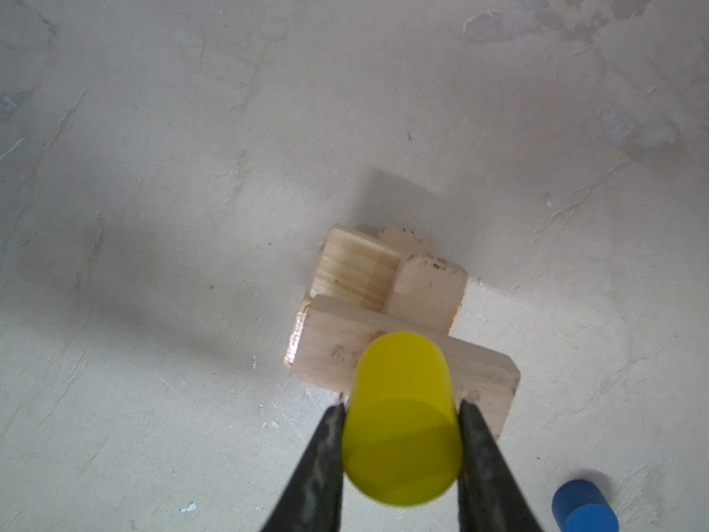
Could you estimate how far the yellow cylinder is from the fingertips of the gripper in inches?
0.4 inches

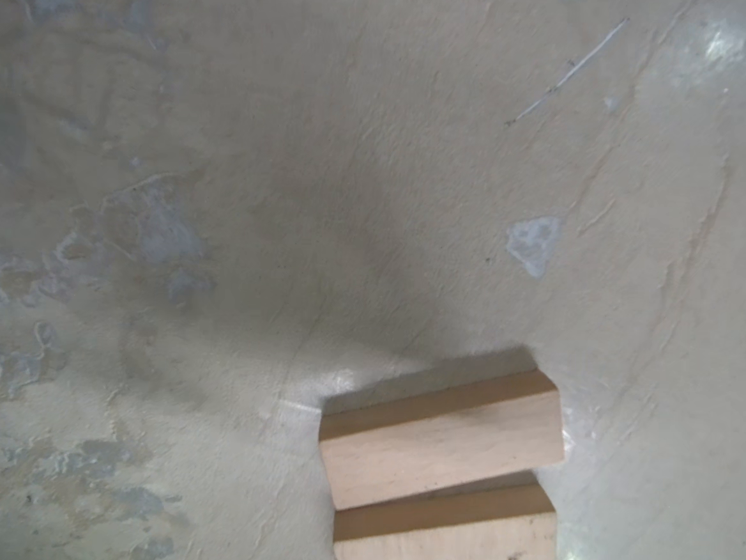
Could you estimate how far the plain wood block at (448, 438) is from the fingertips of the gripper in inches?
1.9 inches

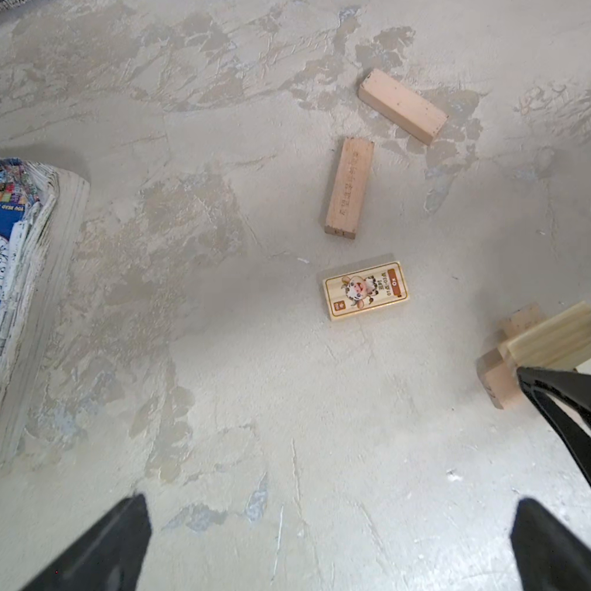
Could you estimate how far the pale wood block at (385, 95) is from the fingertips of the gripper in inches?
11.7 inches

